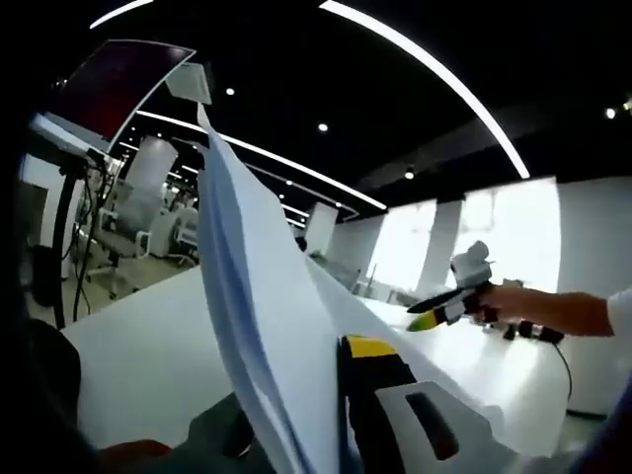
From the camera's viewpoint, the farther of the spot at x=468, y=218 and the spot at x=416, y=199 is the spot at x=416, y=199.
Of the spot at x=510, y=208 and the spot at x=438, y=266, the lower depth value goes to the spot at x=510, y=208.
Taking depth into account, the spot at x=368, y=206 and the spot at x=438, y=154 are 3.43 m apart.
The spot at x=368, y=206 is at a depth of 5.93 m.
